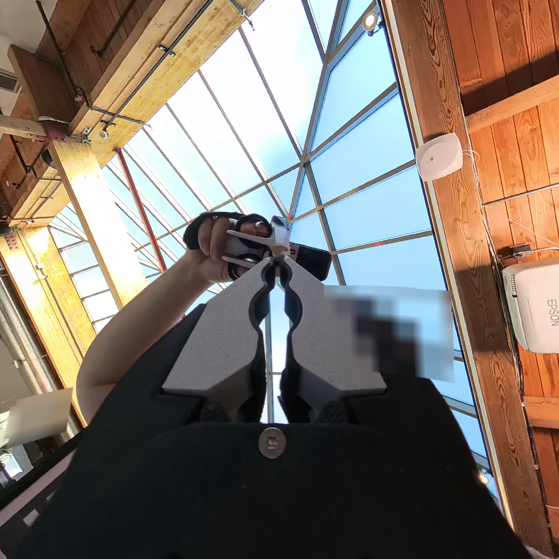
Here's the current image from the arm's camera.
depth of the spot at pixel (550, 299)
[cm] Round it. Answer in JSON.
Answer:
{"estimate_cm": 131}
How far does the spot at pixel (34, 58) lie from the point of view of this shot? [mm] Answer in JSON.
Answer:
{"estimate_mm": 3677}
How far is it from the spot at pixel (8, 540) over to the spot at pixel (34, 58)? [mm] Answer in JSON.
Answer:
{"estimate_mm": 6097}
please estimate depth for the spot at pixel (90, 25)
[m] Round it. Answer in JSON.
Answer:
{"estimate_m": 3.39}
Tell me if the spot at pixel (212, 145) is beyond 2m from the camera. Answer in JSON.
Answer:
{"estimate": true}
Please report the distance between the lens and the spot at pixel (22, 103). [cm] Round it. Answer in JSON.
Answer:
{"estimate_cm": 432}
